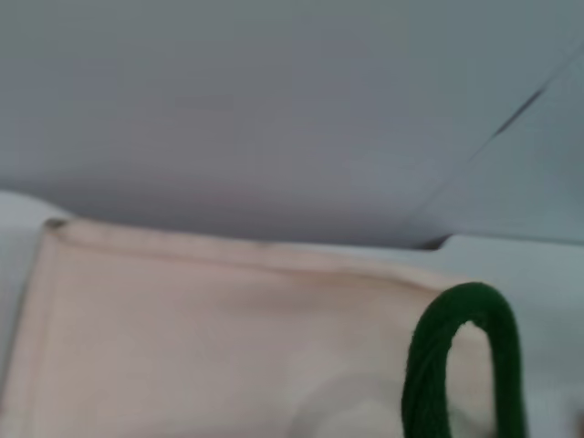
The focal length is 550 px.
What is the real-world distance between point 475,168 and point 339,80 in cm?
18.0

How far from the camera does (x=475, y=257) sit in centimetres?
53.7

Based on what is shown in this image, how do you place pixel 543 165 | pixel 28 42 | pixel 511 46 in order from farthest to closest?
pixel 543 165 > pixel 511 46 > pixel 28 42

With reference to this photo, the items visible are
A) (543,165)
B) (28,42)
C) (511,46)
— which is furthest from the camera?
(543,165)

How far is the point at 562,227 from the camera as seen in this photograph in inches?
24.36

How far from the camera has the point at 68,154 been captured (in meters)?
0.330

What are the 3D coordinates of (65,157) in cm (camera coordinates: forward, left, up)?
(33.2, 13.1, 3.8)

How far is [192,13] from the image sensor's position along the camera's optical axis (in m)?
0.271

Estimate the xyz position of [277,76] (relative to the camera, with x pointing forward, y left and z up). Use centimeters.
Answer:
(31.5, 0.5, 8.2)

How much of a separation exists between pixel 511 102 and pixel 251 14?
0.712ft

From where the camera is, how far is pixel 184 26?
0.905 ft

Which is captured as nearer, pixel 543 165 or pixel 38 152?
pixel 38 152

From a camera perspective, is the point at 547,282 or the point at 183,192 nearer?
the point at 183,192

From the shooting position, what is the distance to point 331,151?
38.1cm

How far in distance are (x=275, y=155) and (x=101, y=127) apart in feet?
0.368

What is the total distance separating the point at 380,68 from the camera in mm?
331

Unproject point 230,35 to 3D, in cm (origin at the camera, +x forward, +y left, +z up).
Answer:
(28.6, 2.8, 9.5)

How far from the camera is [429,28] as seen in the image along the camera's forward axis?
318 mm

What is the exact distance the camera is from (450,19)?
317 mm

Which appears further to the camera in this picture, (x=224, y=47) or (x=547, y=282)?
(x=547, y=282)

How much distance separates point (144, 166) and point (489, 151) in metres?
0.267

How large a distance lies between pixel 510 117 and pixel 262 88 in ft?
0.665

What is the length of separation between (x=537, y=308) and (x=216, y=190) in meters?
0.347
